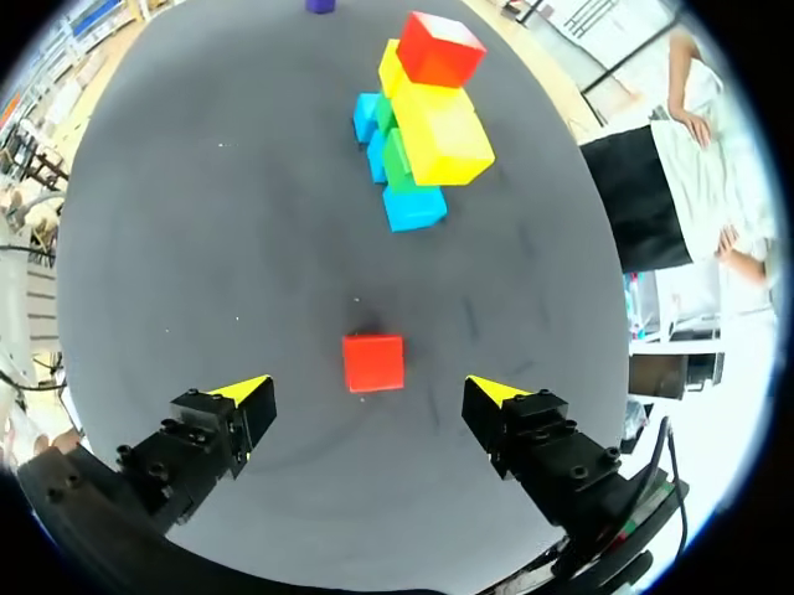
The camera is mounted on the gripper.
How wide is the loose red cube at pixel (372, 365), so I know how far to open the claw? (Unit: centimeters)
=> Around 3.3 centimetres
How far into the scene is the loose red cube at pixel (372, 365), counting from the camera? (Unit: centimeters)
=> Around 13.7 centimetres
